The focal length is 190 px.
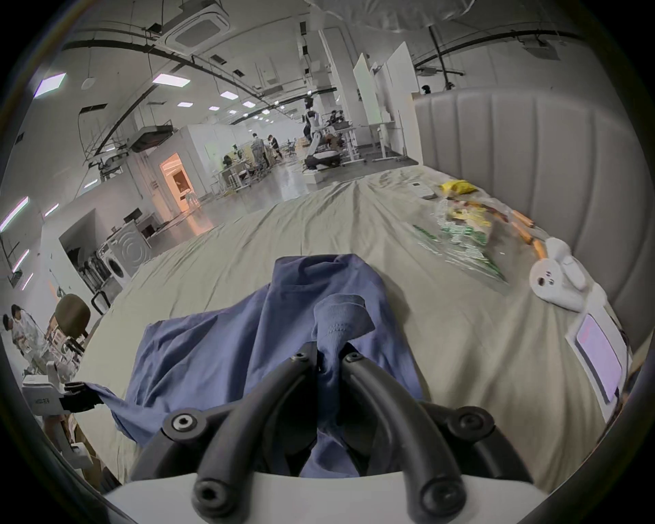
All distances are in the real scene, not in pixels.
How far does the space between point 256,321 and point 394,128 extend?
385.6 centimetres

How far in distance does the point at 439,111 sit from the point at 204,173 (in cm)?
736.9

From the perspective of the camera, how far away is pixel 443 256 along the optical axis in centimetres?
33.5

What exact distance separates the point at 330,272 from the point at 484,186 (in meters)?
0.575

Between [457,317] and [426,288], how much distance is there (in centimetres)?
7.4

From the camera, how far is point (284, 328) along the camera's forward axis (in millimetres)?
300

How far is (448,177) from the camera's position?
61.4cm

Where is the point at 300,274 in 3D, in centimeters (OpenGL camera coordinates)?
(-4.9, -2.2, -34.5)

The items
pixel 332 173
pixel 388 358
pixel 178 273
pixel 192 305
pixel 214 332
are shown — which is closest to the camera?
pixel 388 358

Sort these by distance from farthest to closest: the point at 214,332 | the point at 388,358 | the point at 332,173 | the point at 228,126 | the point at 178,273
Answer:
1. the point at 228,126
2. the point at 332,173
3. the point at 178,273
4. the point at 214,332
5. the point at 388,358

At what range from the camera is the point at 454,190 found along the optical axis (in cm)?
49.2

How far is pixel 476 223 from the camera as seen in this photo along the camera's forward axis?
1.010 feet

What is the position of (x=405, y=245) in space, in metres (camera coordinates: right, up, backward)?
(0.167, 0.036, -0.394)

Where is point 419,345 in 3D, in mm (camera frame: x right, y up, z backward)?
(123, -113, -227)

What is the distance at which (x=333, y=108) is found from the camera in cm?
538.3

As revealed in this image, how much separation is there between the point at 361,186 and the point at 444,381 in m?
0.747

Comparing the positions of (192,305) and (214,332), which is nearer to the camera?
(214,332)

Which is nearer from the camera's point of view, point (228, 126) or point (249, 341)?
point (249, 341)

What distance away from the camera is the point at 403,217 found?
48.0 centimetres

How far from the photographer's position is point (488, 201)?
1.369 ft

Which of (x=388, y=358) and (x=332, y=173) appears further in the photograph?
(x=332, y=173)

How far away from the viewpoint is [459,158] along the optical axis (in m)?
0.530

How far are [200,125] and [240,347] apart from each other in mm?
8381
